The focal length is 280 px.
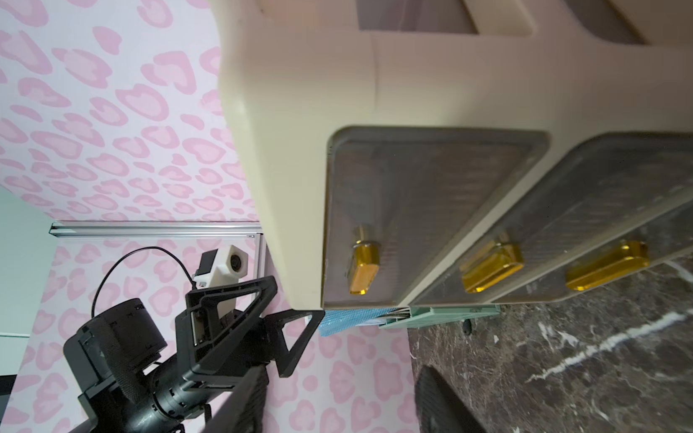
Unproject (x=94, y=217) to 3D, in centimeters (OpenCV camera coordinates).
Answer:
(-68.0, 0.4, 73.6)

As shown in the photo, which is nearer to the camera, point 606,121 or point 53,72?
point 606,121

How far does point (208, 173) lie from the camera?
1.982 ft

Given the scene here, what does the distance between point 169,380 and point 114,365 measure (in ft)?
0.18

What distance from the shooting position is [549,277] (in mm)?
192

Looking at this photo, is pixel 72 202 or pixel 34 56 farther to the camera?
pixel 72 202

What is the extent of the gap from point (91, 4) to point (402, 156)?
452mm

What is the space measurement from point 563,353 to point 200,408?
349 mm

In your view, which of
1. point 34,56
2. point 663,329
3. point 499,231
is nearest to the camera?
point 499,231

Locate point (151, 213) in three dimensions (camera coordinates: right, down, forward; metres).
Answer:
(-0.522, -0.007, 0.737)

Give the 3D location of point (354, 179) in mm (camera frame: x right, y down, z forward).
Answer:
(2, -11, 95)

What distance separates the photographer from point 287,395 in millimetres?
679

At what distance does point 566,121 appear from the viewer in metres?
0.08

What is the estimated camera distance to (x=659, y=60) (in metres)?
0.08

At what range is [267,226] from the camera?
0.409 feet

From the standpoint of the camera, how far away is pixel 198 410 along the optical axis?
257 mm

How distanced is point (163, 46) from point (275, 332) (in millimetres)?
371

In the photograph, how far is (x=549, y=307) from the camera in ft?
0.94

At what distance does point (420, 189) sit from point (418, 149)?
0.065 feet

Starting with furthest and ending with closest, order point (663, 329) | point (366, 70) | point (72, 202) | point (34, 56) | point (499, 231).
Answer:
point (72, 202), point (34, 56), point (663, 329), point (499, 231), point (366, 70)

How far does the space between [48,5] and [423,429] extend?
0.53m

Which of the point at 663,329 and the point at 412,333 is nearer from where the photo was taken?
the point at 663,329

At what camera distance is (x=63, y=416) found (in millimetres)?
614
